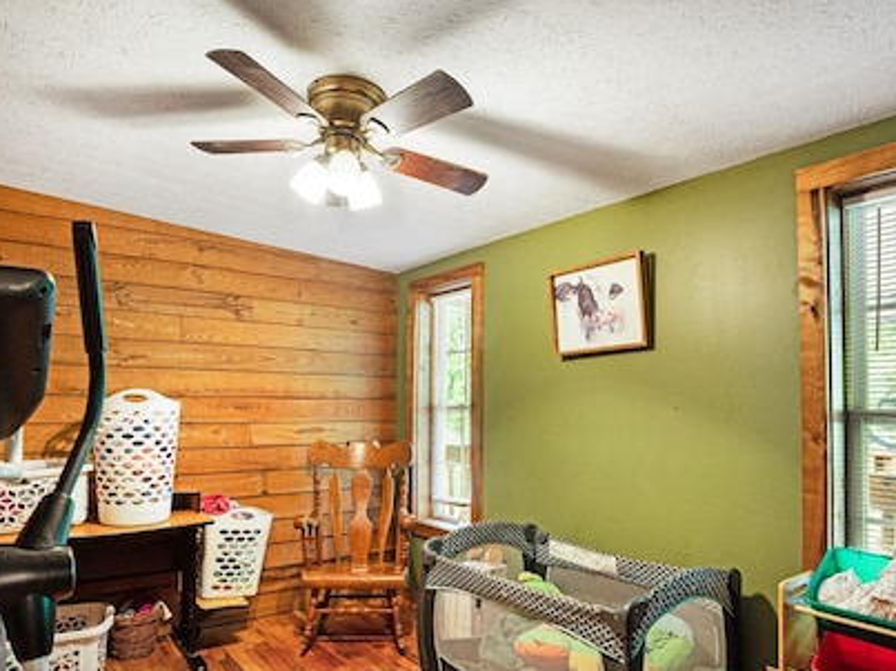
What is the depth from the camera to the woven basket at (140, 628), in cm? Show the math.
Edges: (143, 606), (143, 658)
Physical size across the view ≈ 25.3 cm
Size in pixels = 658 − 606 = 52 px
Focal length ≈ 590 px
Depth = focal length × physical size ÷ size in pixels = 590 × 25.3 ÷ 52 = 287.1 cm
